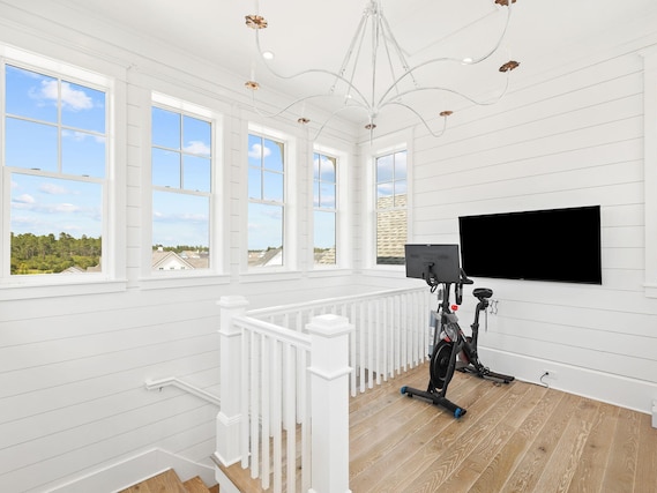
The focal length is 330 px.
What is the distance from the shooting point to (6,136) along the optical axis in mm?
2398

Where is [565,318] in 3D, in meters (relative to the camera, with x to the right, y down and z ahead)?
(2.24, 0.68, 3.16)

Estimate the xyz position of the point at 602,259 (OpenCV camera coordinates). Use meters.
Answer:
(2.42, 0.11, 2.95)

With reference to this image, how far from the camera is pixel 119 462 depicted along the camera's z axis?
9.01 ft

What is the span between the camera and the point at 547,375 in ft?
10.6

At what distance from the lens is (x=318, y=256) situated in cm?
469

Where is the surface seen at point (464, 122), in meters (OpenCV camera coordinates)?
(1.58, -1.43, 3.83)

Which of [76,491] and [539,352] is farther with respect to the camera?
[539,352]

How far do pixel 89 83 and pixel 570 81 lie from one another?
14.2 feet

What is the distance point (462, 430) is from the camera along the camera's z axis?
246 centimetres

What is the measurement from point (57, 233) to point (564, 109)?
15.2 feet

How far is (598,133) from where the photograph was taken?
2.98 metres

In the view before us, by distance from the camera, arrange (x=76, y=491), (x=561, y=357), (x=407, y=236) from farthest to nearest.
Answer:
(x=407, y=236) > (x=561, y=357) > (x=76, y=491)

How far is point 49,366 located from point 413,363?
3.38 metres

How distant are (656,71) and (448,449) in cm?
339

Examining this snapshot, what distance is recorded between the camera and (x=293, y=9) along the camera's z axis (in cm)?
262

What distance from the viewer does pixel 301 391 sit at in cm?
178

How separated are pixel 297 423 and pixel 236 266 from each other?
1.71m

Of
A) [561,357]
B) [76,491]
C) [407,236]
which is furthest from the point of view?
[407,236]

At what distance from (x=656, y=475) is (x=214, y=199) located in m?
4.02

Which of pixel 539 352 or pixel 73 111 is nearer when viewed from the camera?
pixel 73 111

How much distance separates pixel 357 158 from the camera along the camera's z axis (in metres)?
5.06
